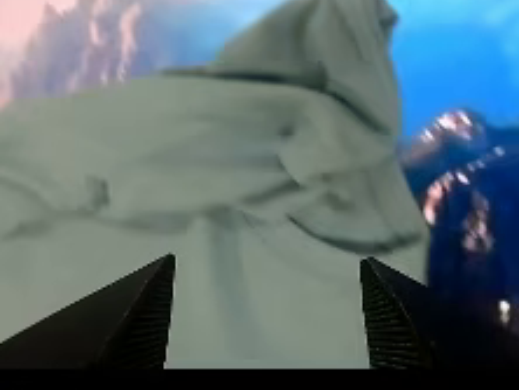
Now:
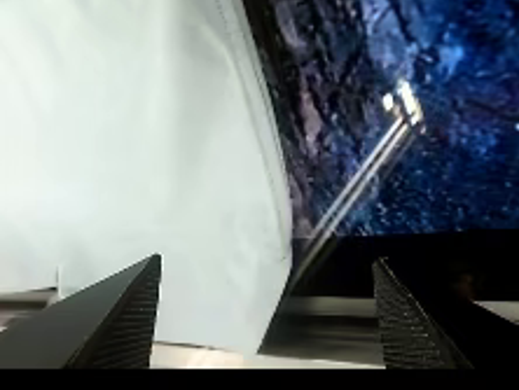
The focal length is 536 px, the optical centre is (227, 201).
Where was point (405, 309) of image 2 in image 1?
on the gripper
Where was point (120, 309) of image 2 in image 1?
on the gripper
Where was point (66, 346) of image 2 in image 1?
on the gripper
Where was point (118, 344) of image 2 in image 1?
on the gripper
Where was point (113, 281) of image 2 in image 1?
on the gripper
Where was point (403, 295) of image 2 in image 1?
on the gripper
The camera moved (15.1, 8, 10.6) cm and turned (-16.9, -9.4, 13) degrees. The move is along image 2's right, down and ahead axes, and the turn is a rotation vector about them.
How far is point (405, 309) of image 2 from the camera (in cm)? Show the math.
In image 1: it moves with the camera, so can't triangulate
Depth by eye ≈ 14.9 cm
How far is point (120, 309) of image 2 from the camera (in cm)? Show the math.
In image 1: it moves with the camera, so can't triangulate
Depth by eye ≈ 13.9 cm
